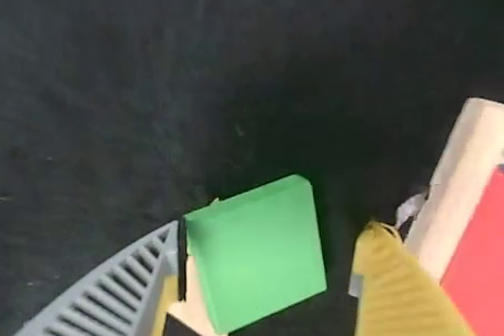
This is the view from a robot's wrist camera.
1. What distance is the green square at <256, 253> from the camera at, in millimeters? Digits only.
130
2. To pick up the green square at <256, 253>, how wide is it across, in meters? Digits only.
0.034
